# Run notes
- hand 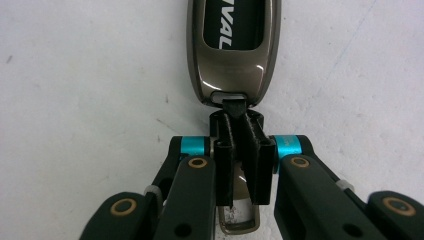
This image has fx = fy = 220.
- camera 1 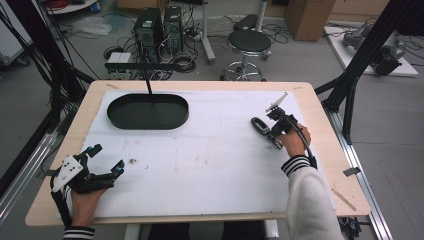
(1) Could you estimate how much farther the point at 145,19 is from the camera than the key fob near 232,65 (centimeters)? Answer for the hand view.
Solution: by 3 centimeters
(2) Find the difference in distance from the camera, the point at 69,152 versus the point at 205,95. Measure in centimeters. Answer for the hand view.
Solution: The point at 69,152 is 3 centimeters farther back.
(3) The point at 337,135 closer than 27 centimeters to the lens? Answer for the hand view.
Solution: yes
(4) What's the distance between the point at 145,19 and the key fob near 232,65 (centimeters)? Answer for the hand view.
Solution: Looks like 6 centimeters.
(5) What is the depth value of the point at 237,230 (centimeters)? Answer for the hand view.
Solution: It's about 11 centimeters away.
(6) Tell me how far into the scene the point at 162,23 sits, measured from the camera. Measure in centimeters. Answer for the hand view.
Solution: Estimated at 11 centimeters.
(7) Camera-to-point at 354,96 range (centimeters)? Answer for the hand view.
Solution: Around 11 centimeters.
